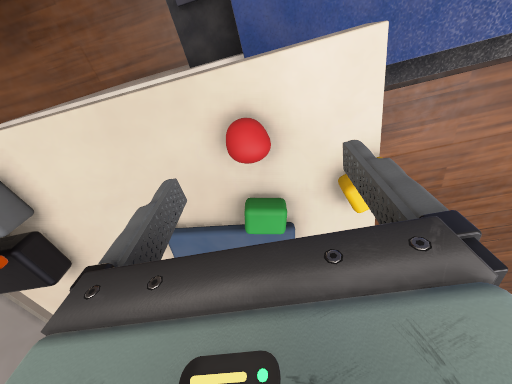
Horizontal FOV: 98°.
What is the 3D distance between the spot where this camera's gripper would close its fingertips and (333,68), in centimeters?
15.9

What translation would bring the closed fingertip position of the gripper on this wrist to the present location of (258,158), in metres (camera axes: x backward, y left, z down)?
(-0.087, -0.001, -0.023)

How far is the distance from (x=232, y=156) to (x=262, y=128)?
44mm

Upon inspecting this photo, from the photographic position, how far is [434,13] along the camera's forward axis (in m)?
0.33

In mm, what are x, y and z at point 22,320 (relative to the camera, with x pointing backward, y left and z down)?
(-1696, 1765, 971)

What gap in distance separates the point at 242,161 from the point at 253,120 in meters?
0.04

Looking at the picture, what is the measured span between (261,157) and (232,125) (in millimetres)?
45

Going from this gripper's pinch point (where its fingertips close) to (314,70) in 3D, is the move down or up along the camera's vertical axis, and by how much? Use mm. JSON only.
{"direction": "up", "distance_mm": 113}

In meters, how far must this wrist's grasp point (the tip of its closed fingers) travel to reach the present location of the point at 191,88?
0.15

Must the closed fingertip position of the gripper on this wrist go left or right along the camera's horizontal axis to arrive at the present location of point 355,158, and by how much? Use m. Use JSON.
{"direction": "right", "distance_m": 0.052}

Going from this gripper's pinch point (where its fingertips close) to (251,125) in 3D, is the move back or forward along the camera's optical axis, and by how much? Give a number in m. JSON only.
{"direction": "forward", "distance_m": 0.081}

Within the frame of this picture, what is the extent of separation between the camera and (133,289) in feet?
0.21

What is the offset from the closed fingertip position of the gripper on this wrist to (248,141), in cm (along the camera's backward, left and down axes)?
(-7.7, 0.9, -3.9)

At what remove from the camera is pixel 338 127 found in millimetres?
265

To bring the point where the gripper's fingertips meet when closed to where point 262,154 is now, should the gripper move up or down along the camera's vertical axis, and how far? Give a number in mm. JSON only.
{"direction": "up", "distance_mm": 27}

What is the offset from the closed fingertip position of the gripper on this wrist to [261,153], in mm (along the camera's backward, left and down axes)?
(-84, -4, -28)

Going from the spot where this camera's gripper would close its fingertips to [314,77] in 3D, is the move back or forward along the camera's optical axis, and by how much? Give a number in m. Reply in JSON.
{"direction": "forward", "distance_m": 0.083}

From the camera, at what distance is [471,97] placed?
38.28 inches

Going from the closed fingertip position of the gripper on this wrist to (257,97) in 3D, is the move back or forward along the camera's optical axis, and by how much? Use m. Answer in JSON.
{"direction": "forward", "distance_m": 0.095}

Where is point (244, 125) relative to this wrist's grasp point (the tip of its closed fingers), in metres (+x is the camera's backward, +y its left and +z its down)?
(-0.080, 0.014, -0.056)
